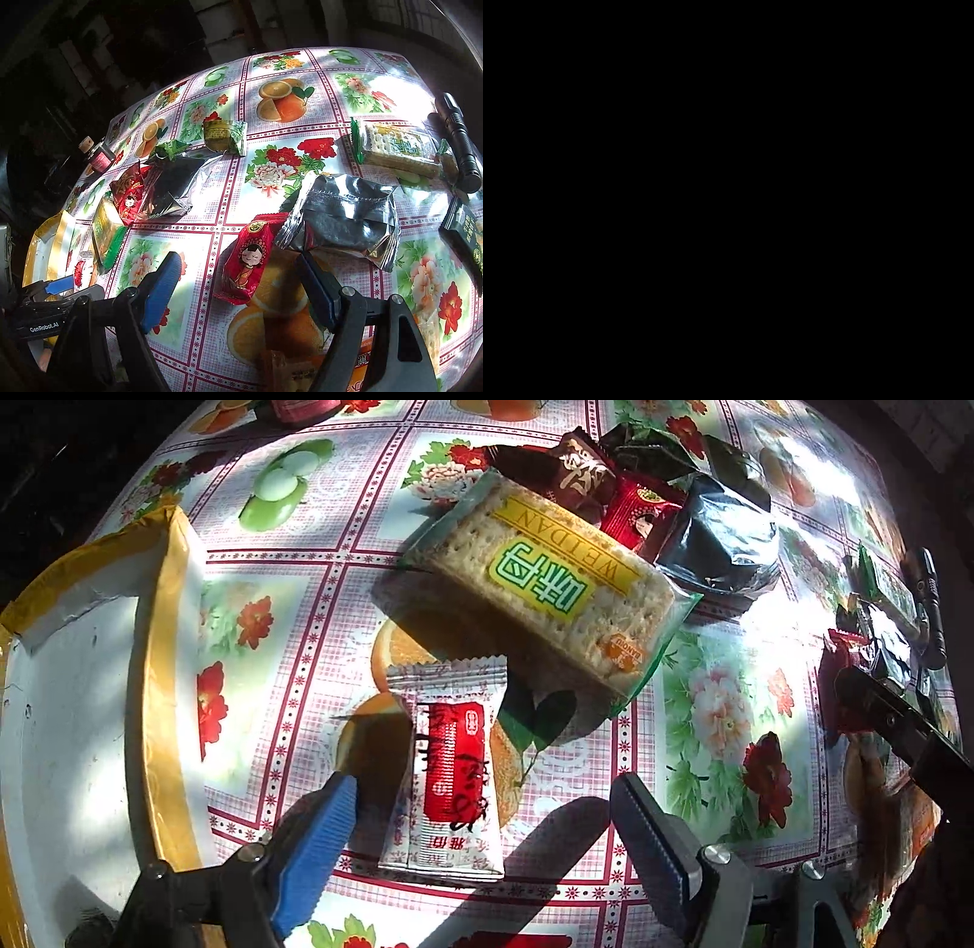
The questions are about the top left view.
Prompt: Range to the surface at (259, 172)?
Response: 0.179 m

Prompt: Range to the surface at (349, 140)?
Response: 0.164 m

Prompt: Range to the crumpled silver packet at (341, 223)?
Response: 0.104 m

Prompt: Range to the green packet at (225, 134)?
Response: 0.195 m

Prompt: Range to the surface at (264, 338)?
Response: 0.097 m

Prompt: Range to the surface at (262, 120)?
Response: 0.215 m

